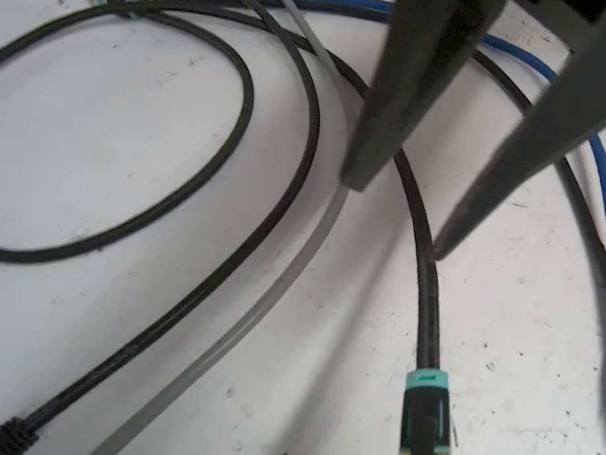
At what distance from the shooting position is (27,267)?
254 mm

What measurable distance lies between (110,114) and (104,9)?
9.6 centimetres

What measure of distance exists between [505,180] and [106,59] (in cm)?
31.5

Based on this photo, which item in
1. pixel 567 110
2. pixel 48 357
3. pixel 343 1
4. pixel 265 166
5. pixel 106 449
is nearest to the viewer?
pixel 567 110

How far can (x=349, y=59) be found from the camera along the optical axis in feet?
1.034

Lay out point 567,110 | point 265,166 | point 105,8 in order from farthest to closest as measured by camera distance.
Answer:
point 105,8 → point 265,166 → point 567,110

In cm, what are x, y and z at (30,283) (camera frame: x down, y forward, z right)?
(2.7, 24.8, -12.2)

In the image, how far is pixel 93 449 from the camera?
195 millimetres

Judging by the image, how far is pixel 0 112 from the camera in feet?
1.073

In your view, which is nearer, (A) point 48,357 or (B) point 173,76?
(A) point 48,357

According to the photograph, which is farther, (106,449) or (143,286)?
(143,286)

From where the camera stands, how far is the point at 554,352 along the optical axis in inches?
6.91

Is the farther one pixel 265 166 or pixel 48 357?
pixel 265 166

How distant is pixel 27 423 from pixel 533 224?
23.3cm

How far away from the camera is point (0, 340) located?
23.3cm

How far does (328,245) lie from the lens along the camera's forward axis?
0.231 meters

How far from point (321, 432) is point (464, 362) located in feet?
0.219

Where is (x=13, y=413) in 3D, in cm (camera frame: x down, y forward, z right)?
(7.2, 21.1, -11.3)

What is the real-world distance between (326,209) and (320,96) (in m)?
0.086

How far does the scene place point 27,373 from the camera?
0.221 metres

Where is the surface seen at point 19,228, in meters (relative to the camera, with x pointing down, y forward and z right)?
(0.003, 0.270, -0.137)

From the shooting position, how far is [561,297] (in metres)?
0.190

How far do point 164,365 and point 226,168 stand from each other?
4.28 inches
